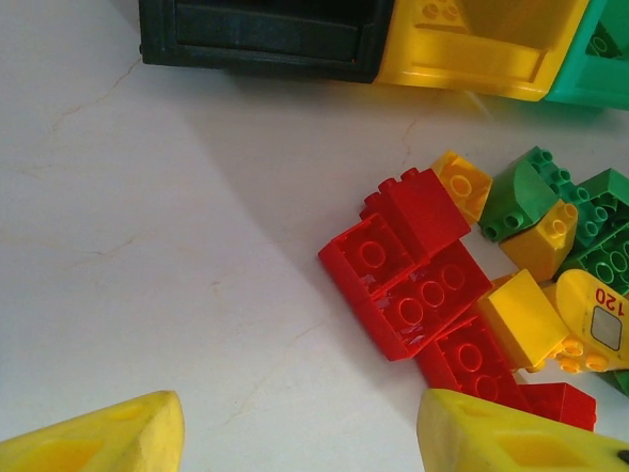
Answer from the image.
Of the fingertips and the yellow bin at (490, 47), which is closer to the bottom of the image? The fingertips.
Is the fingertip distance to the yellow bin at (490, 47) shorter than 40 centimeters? Yes.
